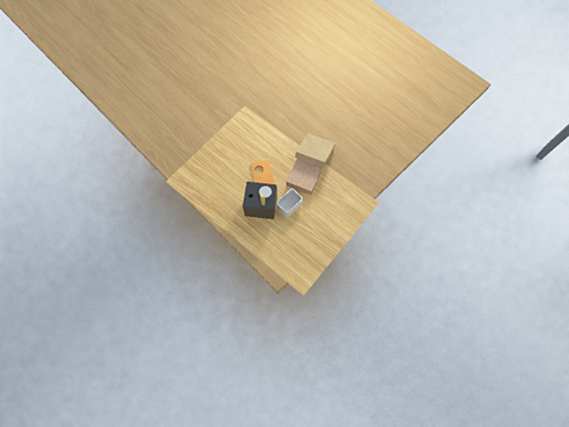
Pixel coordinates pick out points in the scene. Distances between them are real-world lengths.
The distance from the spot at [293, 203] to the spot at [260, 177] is 126 millimetres.
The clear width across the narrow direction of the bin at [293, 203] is 42 millimetres.
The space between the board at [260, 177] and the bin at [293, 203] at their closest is 44 millimetres.
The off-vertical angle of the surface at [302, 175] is 90 deg.
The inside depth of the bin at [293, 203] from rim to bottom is 32 millimetres.
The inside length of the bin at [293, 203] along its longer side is 61 millimetres.
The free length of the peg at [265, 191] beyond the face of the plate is 8 millimetres.
